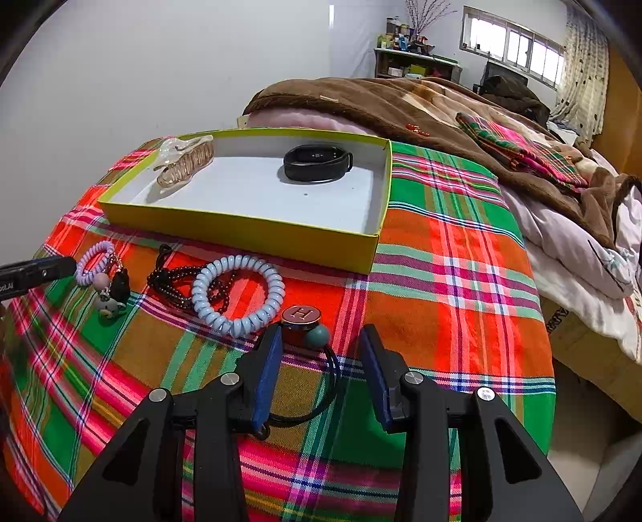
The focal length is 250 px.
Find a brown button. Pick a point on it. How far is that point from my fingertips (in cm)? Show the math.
Where the fingertips would meet: at (321, 338), depth ≈ 12.9 cm
Brown button: at (299, 316), depth ≈ 11.8 cm
Ahead = object depth - fingertip depth = 11.8 - 12.9 = -1.1 cm
Right of the fingertips ≈ -1.0 cm
Down from the fingertips ≈ -1.4 cm
Distance = √(ahead² + right² + down²) = √((-1.1)² + (-1.0)² + (-1.4)²) = 2.0 cm
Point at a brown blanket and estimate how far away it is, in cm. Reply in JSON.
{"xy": [384, 106], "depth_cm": 44.0}
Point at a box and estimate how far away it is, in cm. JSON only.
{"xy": [241, 202], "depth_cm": 20.1}
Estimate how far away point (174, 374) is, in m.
0.111
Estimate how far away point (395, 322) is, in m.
0.129
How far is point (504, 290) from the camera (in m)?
0.139
